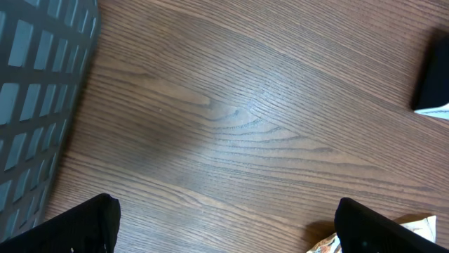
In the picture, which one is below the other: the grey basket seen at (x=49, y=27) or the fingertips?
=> the fingertips
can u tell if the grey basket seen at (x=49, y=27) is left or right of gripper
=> left
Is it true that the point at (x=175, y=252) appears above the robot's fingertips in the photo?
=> no
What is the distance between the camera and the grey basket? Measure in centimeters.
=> around 14.9 centimeters
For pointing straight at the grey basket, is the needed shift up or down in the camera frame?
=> up
